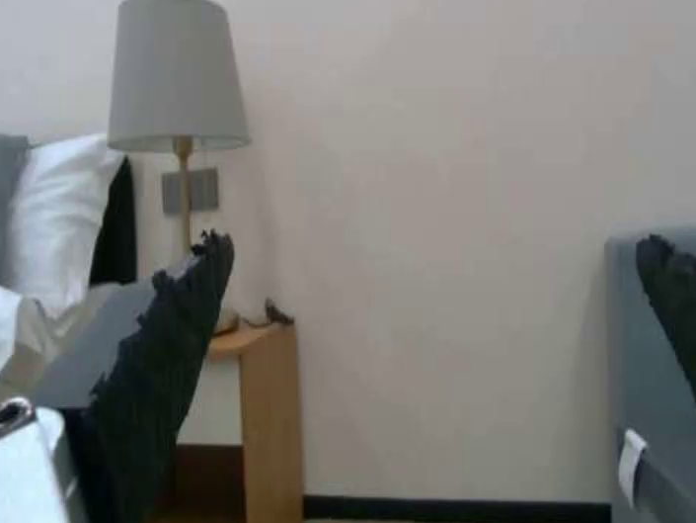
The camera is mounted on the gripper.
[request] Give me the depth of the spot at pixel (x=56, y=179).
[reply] 4.4 feet
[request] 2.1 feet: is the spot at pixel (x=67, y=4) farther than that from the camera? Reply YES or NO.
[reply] YES
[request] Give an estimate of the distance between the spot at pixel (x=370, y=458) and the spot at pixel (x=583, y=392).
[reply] 1.9 feet
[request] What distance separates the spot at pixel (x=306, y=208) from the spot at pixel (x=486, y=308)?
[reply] 1.8 feet
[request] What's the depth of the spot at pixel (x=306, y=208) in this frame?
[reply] 4.5 feet
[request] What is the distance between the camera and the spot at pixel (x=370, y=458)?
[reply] 4.4 feet
